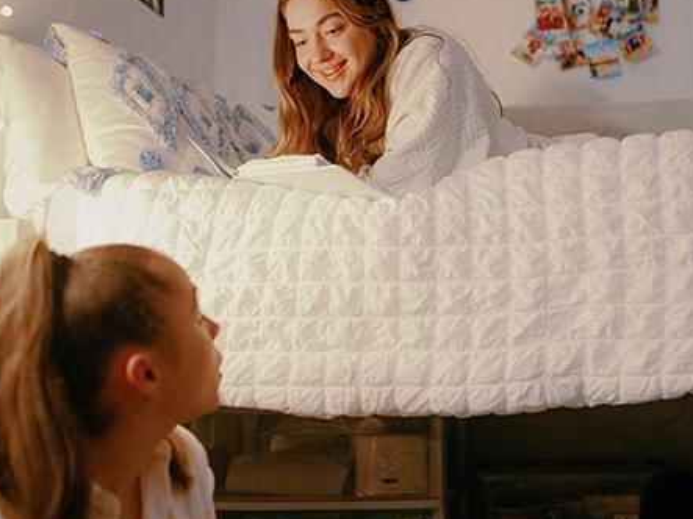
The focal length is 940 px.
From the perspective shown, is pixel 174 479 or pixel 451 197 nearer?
pixel 174 479

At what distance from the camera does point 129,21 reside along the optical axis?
208cm

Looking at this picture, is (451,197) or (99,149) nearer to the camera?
(451,197)

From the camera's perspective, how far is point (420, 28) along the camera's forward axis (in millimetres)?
1593

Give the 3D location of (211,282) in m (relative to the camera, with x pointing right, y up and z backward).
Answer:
(-0.17, -0.03, -1.24)

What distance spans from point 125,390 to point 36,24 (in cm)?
112

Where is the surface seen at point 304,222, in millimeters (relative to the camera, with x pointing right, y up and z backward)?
(-52, 48, -1227)

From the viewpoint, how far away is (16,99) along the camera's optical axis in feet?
5.11

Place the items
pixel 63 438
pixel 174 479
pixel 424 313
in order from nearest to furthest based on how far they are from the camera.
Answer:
pixel 63 438 → pixel 174 479 → pixel 424 313

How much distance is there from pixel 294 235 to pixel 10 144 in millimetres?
581

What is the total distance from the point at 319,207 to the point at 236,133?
0.63 meters

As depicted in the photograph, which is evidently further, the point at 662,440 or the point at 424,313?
the point at 662,440

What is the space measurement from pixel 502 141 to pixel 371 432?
0.52 metres

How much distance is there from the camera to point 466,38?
7.67 feet

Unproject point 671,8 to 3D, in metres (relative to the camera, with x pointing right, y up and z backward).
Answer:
(0.79, 0.62, -2.19)

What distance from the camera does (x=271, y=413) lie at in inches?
66.4

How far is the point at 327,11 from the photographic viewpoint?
63.1 inches

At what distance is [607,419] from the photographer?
6.45 ft

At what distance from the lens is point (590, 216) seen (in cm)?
111

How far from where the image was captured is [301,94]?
5.64 ft

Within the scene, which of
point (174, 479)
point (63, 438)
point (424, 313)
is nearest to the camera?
point (63, 438)

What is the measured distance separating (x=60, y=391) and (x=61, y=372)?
15mm

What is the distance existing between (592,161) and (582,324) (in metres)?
0.21
